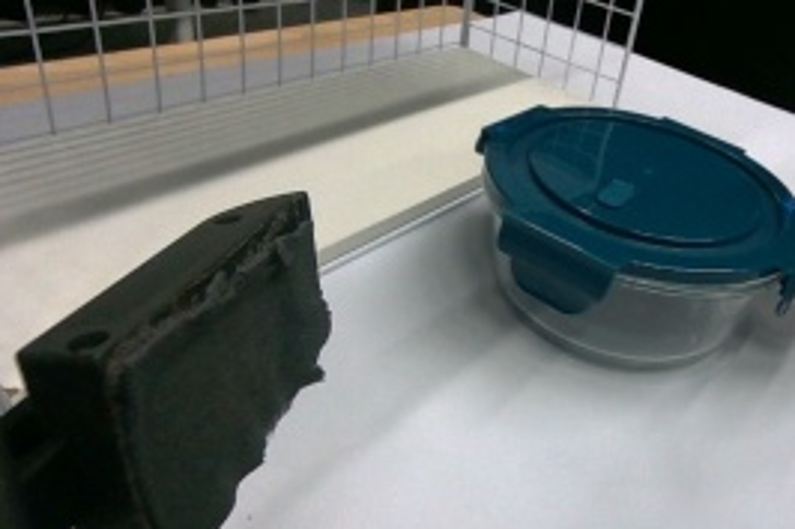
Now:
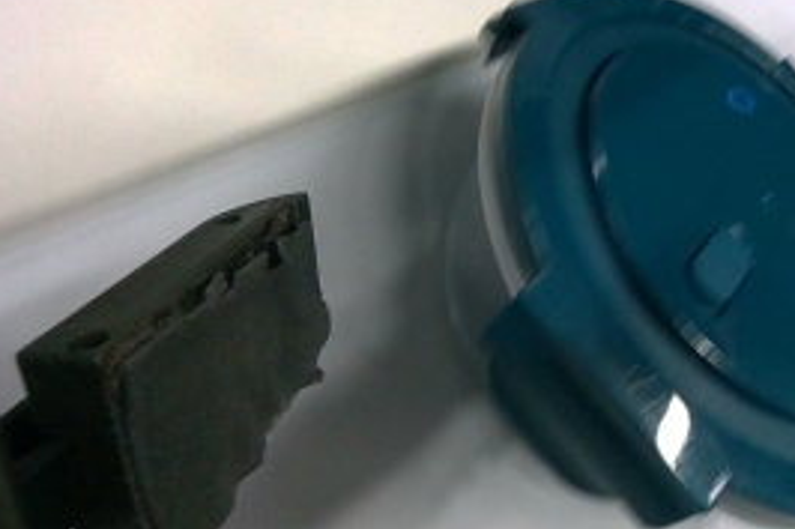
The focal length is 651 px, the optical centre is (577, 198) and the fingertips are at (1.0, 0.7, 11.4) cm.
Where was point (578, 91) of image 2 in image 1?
[524, 154]
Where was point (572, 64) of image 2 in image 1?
[520, 145]
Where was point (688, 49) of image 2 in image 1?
[584, 124]
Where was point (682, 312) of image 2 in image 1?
[599, 213]
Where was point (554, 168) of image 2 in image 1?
[518, 180]
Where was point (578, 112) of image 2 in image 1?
[525, 160]
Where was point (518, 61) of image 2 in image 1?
[490, 149]
